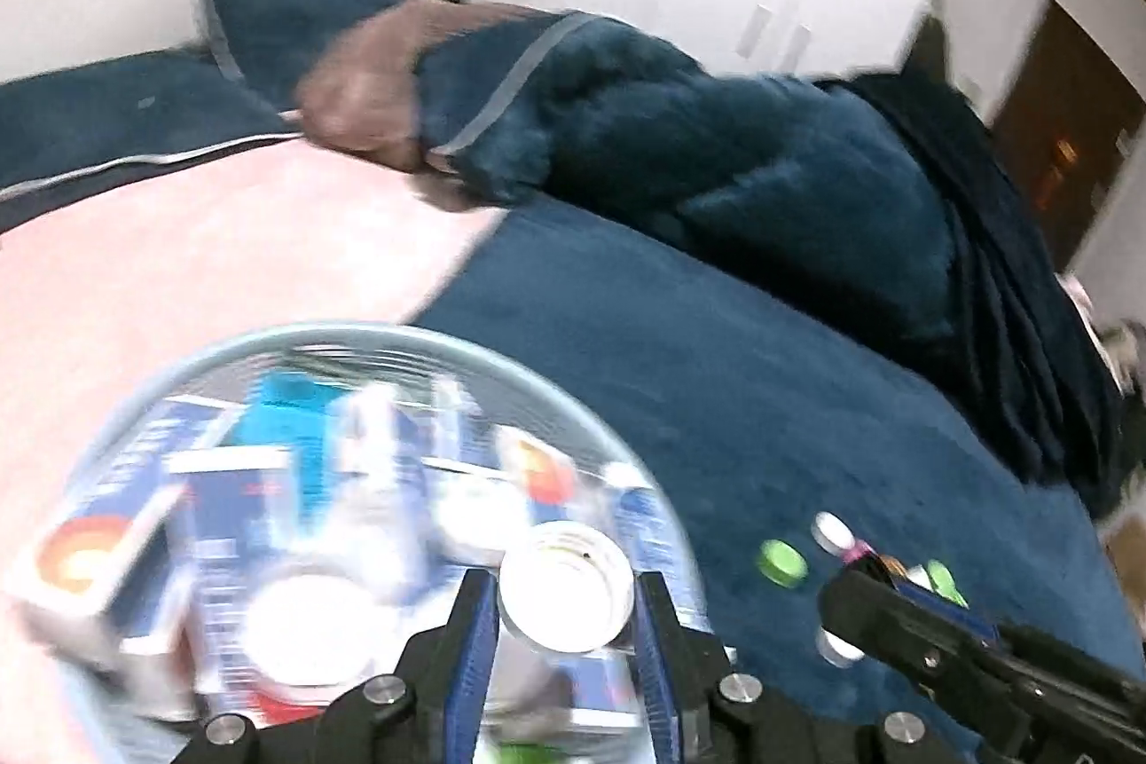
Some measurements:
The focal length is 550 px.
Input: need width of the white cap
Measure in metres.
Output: 0.029
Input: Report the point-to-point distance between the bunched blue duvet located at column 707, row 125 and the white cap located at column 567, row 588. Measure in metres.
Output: 0.740
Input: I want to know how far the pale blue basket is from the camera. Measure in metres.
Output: 0.215
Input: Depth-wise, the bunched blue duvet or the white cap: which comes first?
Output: white cap
